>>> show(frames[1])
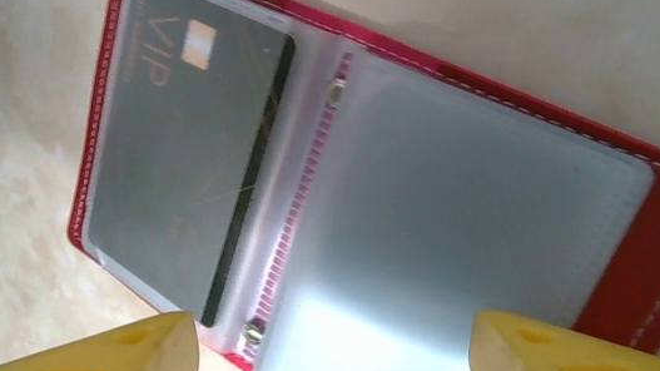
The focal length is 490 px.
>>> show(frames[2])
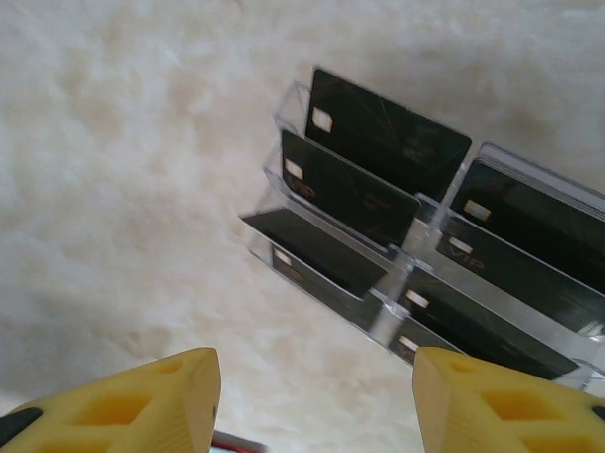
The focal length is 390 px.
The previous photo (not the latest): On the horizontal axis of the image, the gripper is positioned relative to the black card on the right.
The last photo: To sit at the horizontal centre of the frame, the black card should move left.
